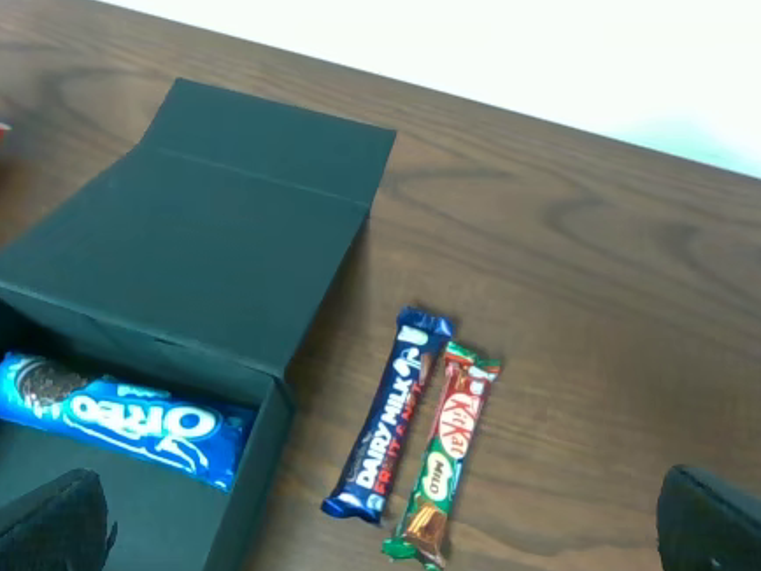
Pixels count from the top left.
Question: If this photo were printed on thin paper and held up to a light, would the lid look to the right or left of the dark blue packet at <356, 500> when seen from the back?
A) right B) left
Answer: A

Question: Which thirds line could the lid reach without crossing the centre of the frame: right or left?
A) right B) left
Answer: B

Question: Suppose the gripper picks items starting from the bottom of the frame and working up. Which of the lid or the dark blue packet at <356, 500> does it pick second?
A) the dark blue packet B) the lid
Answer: B

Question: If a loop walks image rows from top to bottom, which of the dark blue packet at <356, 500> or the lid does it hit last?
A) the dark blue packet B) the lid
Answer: A

